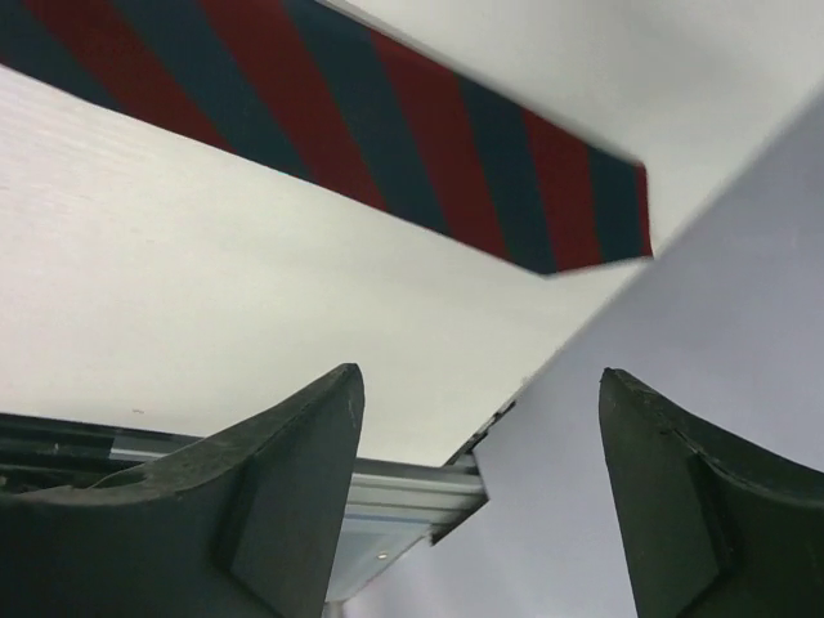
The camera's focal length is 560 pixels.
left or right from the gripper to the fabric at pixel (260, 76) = left
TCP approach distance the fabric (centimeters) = 9
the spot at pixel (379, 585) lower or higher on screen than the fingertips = lower
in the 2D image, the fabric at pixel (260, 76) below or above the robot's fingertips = above
